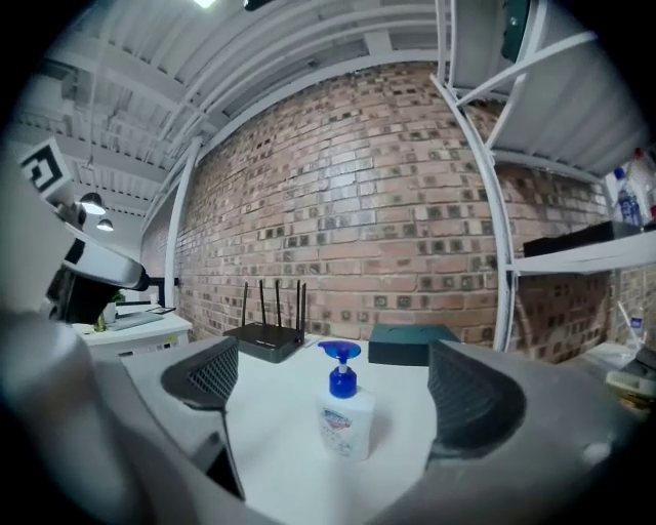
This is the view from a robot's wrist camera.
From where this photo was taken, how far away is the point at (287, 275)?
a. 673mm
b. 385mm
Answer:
a
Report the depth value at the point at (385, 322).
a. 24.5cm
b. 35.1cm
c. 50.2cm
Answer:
c
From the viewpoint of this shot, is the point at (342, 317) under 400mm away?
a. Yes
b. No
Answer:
b
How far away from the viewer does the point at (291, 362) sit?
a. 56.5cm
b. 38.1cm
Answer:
b
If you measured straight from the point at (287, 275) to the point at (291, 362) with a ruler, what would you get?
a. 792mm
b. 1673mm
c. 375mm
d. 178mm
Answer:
c
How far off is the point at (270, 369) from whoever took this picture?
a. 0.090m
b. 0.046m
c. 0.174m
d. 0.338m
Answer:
d
